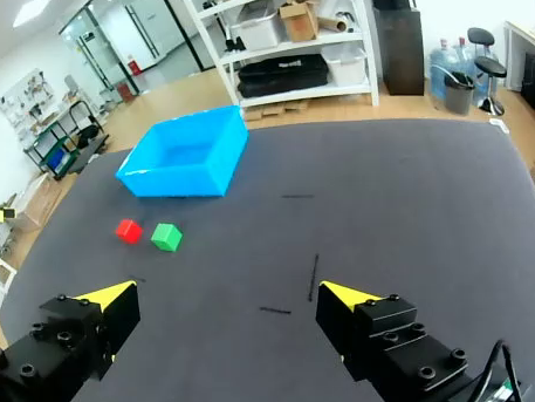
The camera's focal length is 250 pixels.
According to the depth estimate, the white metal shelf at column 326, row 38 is 49.7 in from the camera.
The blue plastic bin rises 2.8 in from the table.
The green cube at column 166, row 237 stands 1.1 in high.
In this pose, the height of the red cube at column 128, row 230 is 1.0 in.
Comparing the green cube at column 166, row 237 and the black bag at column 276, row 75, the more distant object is the black bag.
